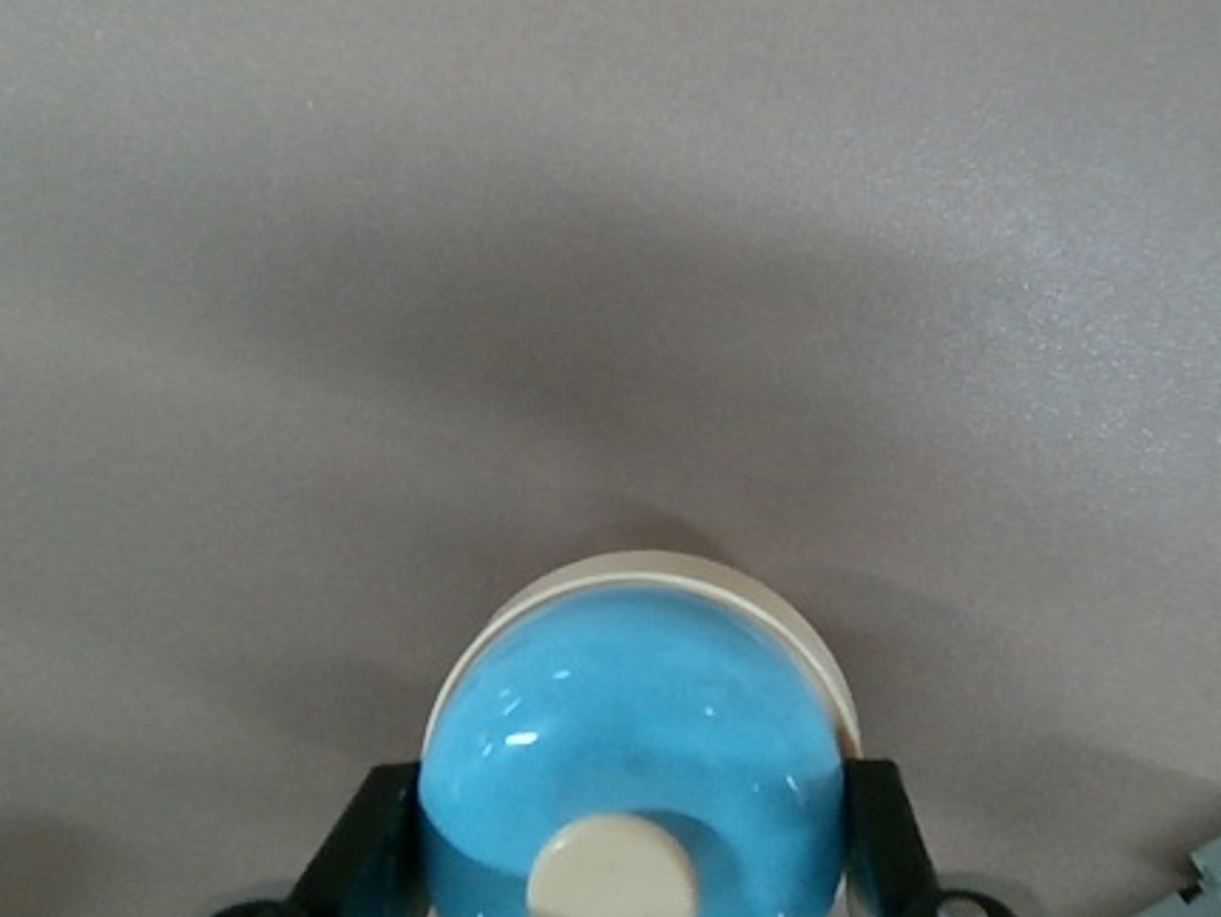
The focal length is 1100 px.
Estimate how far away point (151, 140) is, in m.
0.199
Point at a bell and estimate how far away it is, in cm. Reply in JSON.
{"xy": [634, 816], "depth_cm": 12.7}
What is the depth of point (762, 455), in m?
0.196
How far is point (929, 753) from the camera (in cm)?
19.9
